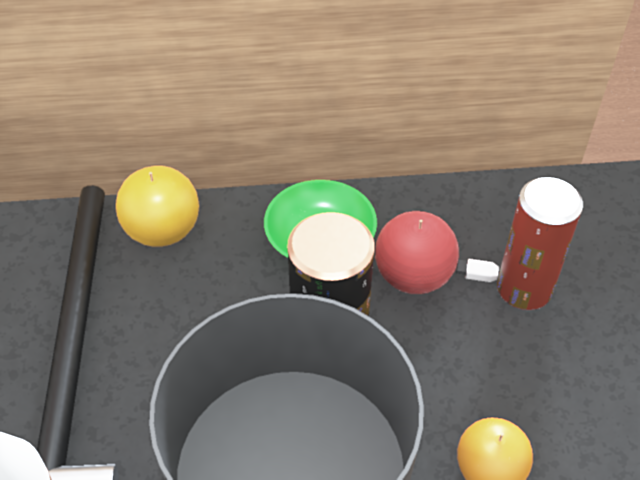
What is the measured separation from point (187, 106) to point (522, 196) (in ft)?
2.04

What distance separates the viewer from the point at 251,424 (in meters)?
0.76

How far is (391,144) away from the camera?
1.33 meters

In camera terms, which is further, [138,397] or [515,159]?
[515,159]

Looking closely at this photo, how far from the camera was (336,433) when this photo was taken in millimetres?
752

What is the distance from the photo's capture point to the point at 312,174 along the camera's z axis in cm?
136.9

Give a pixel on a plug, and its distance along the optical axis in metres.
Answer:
(478, 270), 0.853 metres

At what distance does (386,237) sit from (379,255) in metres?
0.02

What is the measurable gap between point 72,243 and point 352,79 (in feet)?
1.70

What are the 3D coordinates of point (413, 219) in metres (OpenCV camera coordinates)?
(0.087, -0.019, 0.816)

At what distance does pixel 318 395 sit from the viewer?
0.78m

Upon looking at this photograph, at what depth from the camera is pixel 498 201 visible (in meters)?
0.93

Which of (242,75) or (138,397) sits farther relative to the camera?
(242,75)

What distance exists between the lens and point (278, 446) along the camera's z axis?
744 millimetres

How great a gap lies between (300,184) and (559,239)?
0.919ft

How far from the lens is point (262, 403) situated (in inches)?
30.33

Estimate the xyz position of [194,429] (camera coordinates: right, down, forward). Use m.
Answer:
(-0.108, 0.162, 0.754)
